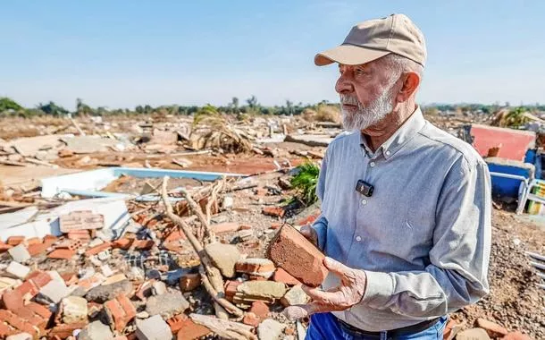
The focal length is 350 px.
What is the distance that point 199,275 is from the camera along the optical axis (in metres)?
3.56

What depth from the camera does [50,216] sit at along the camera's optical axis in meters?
5.10

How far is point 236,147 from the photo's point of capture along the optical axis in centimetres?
1288

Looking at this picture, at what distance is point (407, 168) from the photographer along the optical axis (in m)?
1.32

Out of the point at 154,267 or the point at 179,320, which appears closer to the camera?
the point at 179,320

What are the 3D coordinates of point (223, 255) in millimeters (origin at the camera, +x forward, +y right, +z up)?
(3586, -506, -886)

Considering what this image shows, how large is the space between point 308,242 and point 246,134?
41.2 feet

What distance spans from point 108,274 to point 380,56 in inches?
155

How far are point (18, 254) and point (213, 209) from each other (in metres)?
2.73

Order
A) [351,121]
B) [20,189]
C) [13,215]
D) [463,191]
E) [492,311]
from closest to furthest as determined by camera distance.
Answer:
[463,191]
[351,121]
[492,311]
[13,215]
[20,189]

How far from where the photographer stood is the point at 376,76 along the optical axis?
1351 mm

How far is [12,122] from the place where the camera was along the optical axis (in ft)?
84.4

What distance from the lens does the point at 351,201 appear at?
4.91 ft

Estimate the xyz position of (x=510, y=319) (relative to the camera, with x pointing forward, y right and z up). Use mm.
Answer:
(2982, 2057, -1293)

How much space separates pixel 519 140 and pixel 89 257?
8.49m

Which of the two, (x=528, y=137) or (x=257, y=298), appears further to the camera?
(x=528, y=137)

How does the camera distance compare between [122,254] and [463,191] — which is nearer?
[463,191]

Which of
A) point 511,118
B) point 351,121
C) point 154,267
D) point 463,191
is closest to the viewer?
point 463,191

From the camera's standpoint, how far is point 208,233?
14.0 feet

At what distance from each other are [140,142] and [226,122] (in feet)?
14.6

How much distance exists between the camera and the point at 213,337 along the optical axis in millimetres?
2867

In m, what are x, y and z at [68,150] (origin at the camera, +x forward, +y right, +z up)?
(12.51, -7.40, 0.70)

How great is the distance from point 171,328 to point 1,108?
5035 centimetres
